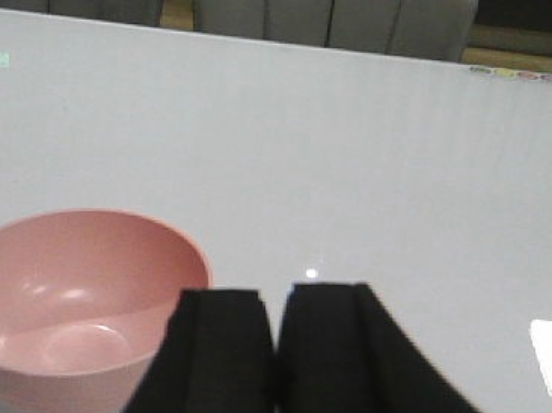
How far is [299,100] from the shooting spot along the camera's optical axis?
764 millimetres

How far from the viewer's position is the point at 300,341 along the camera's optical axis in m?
0.10

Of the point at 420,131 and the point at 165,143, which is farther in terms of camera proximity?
the point at 420,131

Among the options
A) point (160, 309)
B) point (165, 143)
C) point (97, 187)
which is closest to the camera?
point (160, 309)

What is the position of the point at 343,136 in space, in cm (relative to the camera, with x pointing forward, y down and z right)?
(69.9, -6.6, 6.3)

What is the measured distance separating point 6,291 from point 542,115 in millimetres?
587

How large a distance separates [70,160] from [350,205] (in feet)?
0.76

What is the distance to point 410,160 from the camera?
67.0 cm

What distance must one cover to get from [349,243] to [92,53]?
42.6 centimetres

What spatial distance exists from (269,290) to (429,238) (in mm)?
144

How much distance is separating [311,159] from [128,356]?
11.24 inches

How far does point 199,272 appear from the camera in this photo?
404mm

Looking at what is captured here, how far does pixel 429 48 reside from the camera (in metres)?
1.24

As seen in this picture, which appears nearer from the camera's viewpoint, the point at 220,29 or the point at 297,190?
the point at 297,190

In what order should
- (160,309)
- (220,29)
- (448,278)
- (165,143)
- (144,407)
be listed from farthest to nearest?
(220,29)
(165,143)
(448,278)
(160,309)
(144,407)

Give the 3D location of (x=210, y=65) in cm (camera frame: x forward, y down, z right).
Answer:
(82.3, -15.8, -7.4)

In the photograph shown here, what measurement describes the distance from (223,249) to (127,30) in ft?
1.54

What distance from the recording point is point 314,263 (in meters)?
0.52

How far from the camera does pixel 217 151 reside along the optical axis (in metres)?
0.65

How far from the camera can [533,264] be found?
0.55 metres

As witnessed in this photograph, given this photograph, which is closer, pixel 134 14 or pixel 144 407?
pixel 144 407

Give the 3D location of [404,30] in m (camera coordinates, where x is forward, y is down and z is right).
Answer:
(1.267, -0.303, 0.223)

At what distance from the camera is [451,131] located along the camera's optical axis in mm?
734
